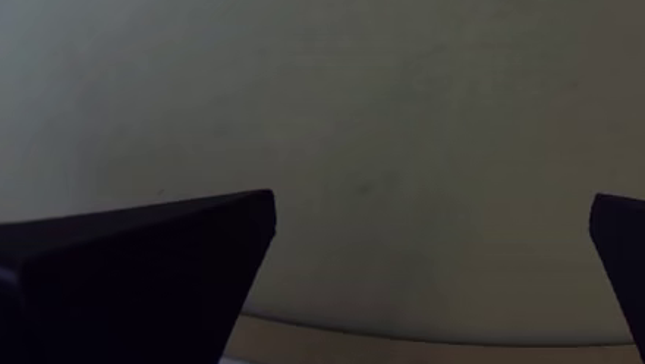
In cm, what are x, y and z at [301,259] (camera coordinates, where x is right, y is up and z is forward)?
(-2.6, -8.8, 57.4)

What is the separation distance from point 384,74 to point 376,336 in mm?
306

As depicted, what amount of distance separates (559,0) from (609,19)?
50 mm

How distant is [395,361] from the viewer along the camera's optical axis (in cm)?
52.8

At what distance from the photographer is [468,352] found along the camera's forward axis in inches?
20.78

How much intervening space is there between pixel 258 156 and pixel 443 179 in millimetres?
193

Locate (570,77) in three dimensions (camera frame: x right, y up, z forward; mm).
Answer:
(221, 90, 404)

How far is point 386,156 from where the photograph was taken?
48.9 centimetres

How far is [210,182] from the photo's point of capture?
1.862ft

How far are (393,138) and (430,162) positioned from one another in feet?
0.138

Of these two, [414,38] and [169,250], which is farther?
[414,38]

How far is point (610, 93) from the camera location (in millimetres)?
399

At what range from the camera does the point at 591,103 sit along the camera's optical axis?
16.08 inches

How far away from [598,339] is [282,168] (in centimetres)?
41.4

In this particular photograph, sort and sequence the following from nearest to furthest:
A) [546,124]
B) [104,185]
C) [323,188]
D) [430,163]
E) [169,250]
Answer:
[169,250] < [546,124] < [430,163] < [323,188] < [104,185]

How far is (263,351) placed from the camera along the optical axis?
550mm

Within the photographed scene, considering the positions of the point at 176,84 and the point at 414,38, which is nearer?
the point at 414,38

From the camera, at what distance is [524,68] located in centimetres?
41.4

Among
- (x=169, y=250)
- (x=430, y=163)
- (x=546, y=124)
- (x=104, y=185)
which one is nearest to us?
(x=169, y=250)

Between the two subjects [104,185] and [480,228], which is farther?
[104,185]

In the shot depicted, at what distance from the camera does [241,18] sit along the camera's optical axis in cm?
47.3

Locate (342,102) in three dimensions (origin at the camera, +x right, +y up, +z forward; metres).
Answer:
(0.019, 0.076, 0.479)

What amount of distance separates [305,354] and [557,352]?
279 mm
